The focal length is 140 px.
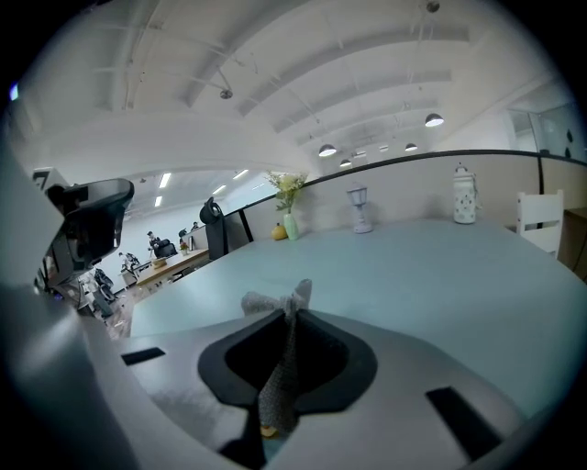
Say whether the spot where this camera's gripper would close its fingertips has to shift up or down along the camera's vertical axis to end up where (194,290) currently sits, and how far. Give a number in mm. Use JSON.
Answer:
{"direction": "down", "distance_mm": 112}

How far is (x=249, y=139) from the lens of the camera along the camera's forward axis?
292.7 cm

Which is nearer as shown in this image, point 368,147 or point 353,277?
point 353,277

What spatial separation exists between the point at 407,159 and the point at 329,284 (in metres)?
0.568

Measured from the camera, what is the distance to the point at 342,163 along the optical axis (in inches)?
211.83

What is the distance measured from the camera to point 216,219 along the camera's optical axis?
91.2cm

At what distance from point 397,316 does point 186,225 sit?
20.364ft

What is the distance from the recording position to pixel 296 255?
44.6 centimetres

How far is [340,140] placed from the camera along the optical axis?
488.9 centimetres

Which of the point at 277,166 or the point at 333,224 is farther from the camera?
the point at 277,166

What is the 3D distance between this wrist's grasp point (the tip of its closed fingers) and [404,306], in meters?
0.168

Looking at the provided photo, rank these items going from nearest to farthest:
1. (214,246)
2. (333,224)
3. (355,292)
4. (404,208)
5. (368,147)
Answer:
(355,292)
(404,208)
(333,224)
(214,246)
(368,147)

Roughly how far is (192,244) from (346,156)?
6249 millimetres

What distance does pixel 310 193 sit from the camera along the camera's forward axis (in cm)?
65.5

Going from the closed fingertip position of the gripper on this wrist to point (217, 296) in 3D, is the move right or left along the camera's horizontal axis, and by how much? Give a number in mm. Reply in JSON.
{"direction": "left", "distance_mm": 186}

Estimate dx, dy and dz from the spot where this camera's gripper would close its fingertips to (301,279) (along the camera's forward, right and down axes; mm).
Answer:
(191, 24, 38)

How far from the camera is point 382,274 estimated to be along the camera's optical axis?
0.230 metres

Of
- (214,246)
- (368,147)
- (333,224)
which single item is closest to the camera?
(333,224)

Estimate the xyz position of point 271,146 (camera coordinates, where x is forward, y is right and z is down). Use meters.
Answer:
(3.596, -0.673, -2.727)

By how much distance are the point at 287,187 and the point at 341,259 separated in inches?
15.36

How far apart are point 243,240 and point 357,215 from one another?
2.762ft

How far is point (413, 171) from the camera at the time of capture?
15.78 inches

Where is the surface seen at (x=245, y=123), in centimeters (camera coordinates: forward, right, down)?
(280.0, -123.5, -293.9)

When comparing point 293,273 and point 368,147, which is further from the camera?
point 368,147

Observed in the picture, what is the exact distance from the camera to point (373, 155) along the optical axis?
15.192 feet

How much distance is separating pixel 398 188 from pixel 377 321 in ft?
1.751

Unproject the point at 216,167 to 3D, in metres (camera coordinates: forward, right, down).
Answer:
(2.349, -1.526, -1.413)
